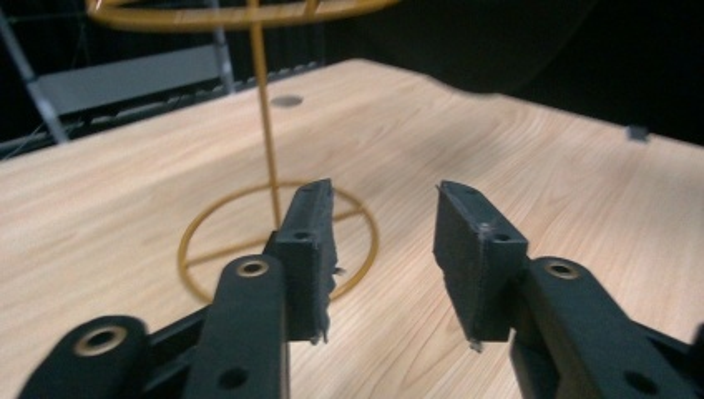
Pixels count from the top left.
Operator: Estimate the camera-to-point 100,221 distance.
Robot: 0.317 m from the camera.
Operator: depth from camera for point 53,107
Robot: I'd say 1.385 m.
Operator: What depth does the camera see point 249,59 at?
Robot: Its depth is about 2.374 m.
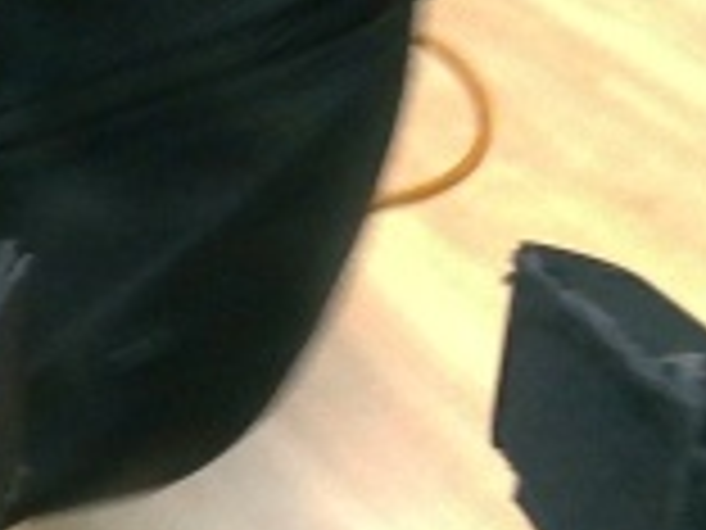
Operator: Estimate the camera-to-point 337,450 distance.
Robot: 0.321 m from the camera.
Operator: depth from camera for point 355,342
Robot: I'd say 0.355 m.
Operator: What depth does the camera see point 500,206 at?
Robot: Its depth is about 0.426 m.
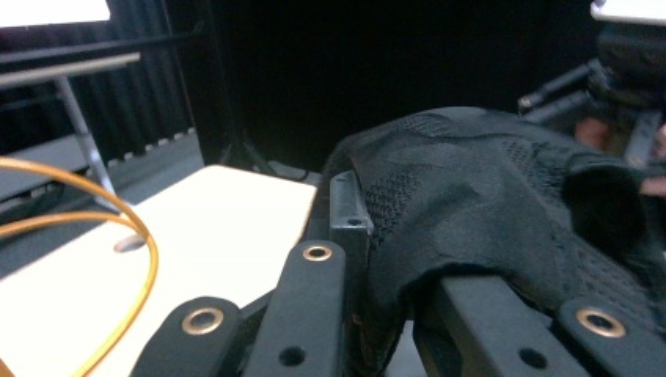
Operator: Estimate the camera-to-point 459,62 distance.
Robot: 0.990 m from the camera.
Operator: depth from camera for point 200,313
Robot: I'd say 0.060 m.
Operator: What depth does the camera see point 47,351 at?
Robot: Its depth is about 0.344 m.
